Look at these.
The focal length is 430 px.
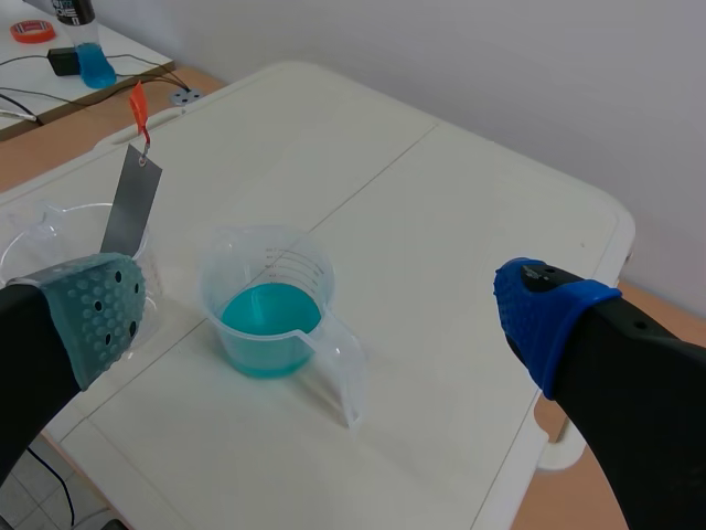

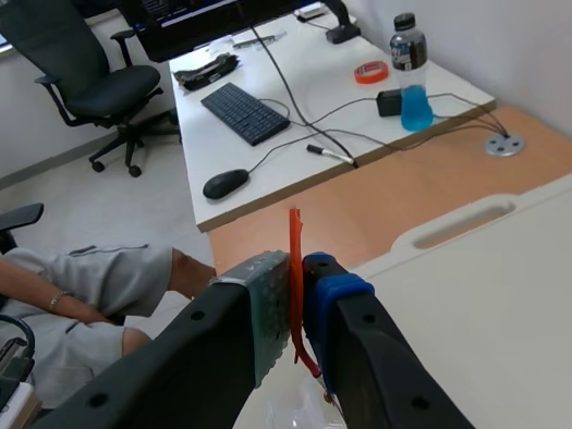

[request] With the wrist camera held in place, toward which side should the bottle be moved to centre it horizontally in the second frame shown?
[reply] left
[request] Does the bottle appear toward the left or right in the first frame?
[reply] left
